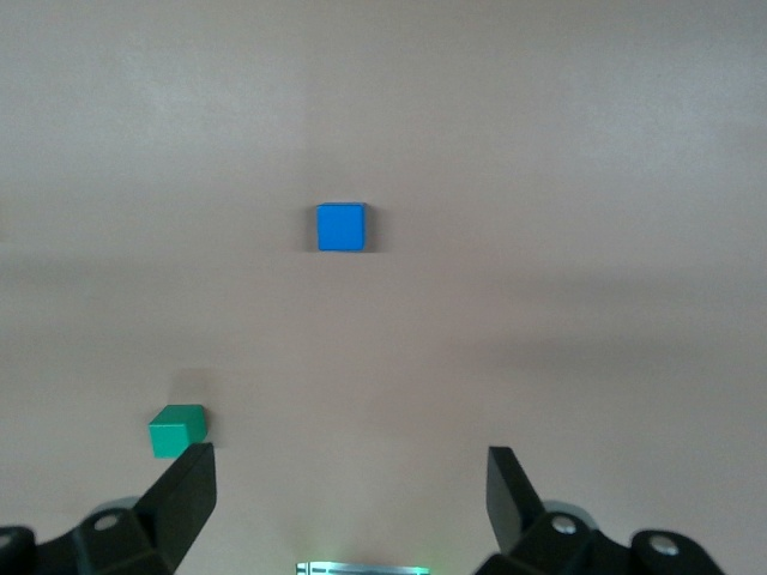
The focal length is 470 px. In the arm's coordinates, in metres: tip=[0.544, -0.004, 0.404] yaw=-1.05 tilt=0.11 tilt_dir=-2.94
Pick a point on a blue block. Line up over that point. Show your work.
Blue block: pixel (339, 221)
Spot straight below the gripper: (386, 263)
Offset right in the picture ≈ -0.049 m
Offset up in the picture ≈ 0.056 m
Picture right, in the arm's axes = (cos(yaw), sin(yaw)) = (cos(-1.05), sin(-1.05)) = (0.498, -0.867)
Picture up, in the arm's axes = (-sin(yaw), cos(yaw)) = (0.867, 0.498)
Move = offset right × picture right + offset up × picture up = -0.049 × (0.498, -0.867) + 0.056 × (0.867, 0.498) = (0.024, 0.070) m
Goal = tip + move = (0.544, -0.004) + (0.024, 0.070) = (0.568, 0.066) m
Length of the move = √(0.024² + 0.070²) = 0.074 m
Lined up already (within 0.02 m)? 0.074 ≥ 0.02, so no
